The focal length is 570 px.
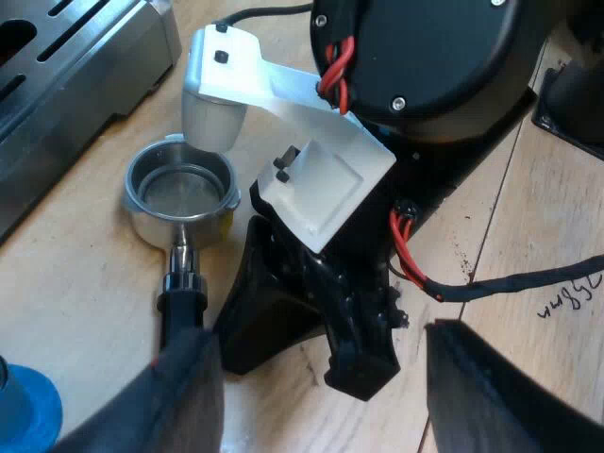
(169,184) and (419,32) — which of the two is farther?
(169,184)

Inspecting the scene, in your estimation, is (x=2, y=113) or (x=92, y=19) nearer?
(x=2, y=113)

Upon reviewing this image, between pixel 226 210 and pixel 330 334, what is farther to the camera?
pixel 226 210

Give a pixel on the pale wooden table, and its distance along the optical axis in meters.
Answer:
(75,283), 0.311 meters

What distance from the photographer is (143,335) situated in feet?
1.001

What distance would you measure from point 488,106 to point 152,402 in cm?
12.7

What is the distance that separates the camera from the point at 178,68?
411 millimetres

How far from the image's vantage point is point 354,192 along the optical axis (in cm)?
21.8

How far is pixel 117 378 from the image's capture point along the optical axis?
0.291 m

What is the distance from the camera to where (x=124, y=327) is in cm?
30.5

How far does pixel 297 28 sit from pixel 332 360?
0.337 m

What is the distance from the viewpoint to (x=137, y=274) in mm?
322

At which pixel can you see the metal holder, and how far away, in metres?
(183,255), 0.311 metres

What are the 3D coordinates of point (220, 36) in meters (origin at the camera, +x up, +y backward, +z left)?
(0.074, -0.208, 0.032)

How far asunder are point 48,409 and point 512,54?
0.240 meters

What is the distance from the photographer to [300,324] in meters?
0.262

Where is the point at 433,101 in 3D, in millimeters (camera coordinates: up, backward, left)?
(40, -163, -35)

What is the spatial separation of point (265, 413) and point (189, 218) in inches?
4.33

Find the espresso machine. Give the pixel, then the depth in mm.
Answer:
(57, 75), 305 mm

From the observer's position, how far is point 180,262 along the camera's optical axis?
308mm
